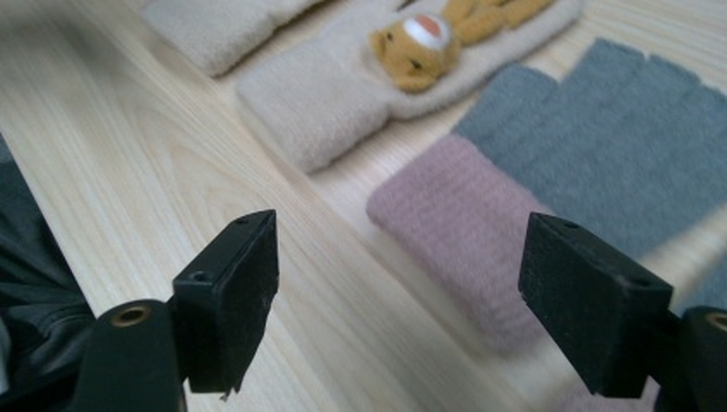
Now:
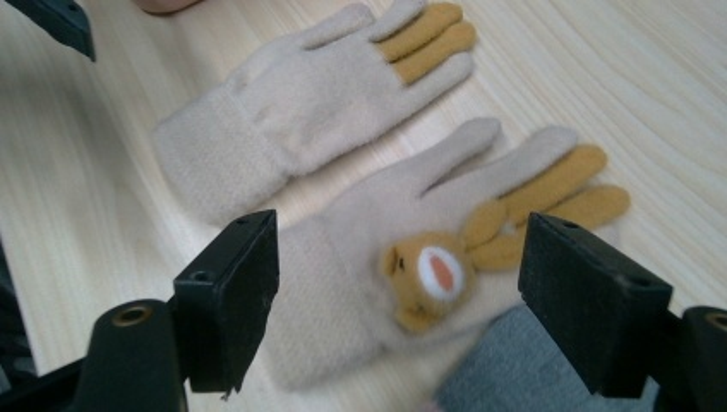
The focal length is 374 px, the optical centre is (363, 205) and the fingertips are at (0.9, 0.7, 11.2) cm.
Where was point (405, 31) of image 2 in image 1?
out of view
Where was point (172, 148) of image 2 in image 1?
[162, 12]
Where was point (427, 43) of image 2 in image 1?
out of view
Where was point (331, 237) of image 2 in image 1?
[321, 46]
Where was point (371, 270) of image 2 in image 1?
[365, 64]
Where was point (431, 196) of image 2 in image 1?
[406, 10]
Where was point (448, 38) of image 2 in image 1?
out of view
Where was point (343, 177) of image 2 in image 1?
[321, 23]
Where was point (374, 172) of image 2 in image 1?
[350, 9]
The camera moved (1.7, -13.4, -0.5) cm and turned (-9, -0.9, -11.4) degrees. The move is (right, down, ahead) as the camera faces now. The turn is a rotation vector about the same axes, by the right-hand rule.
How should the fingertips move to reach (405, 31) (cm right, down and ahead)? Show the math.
Match in image 1: out of view, so can't triangulate
Depth ≈ 23.0 cm
Right of the camera = (x - centre x) × depth / focal length = (405 - 363) × 23.0 / 374 = 2.6 cm
Down from the camera = (y - centre y) × depth / focal length = (31 - 205) × 23.0 / 374 = -10.7 cm
From the fingertips = (right, down, depth) - fingertips = (2.6, -10.7, 23.0) - (0.9, 0.7, 11.2) = (1.7, -11.4, 11.8) cm
Between the fingers? no
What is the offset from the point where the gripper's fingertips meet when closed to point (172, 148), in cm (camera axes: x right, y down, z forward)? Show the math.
Match in image 1: (162, 12)
Lens distortion: small
Without the rotation = (162, 12) rotated by (9, 0.9, 11.4) degrees = (200, -108)
Disparity in y = -108 - 148 = -256 px
Pixels from centre = -108 - 205 = -313 px
Depth = (focal length × move down - pixels from centre × move ahead) / disparity = (374 × (-13.4) - (-313) × (-0.5)) / (-256) = (-5011.6 - 156.5) / (-256) = -5168.1 / (-256) = 20.2 cm
Right of the camera = (x - centre x) × depth / focal length = (172 - 363) × 20.2 / 374 = -10.3 cm
Down from the camera = (y - centre y) × depth / focal length = (148 - 205) × 20.2 / 374 = -3.1 cm
From the fingertips = (right, down, depth) - fingertips = (-10.3, -3.1, 20.2) - (0.9, 0.7, 11.2) = (-11.2, -3.8, 9.0) cm
Between the fingers? no
